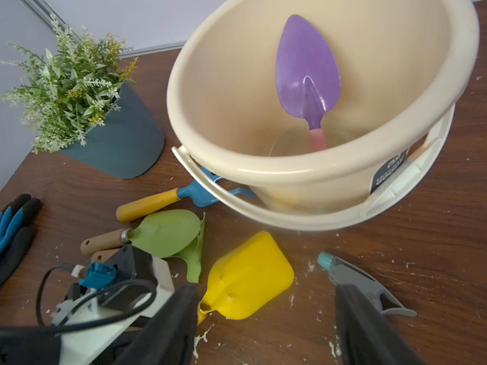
Query: Estimate how far the yellow trowel seen at column 251, row 274 sits to the left or right of the gripper tips. Give it in mm. A rough figure will do.
Result: Left by 4 mm.
Query: In the end effector frame, what up/down move lines me up with the purple trowel seen at column 307, row 68?
[A] down by 42 mm
[B] up by 42 mm
Result: [B]
Query: How far are the gripper fingertips from the cream plastic bucket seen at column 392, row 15?
[A] 400 mm
[B] 230 mm
Result: [B]
Query: Please say whether the purple trowel seen at column 307, row 68 lies to the right of the robot's hand.
[A] No
[B] Yes
Result: [B]
Query: How much reach is still needed along the approach axis to get level with the purple trowel seen at column 307, row 68?
[A] 1010 mm
[B] 103 mm
[C] 220 mm
[D] 471 mm
Result: [C]
Query: what depth is the yellow trowel seen at column 251, row 274 at
[A] 270 mm
[B] 140 mm
Result: [A]
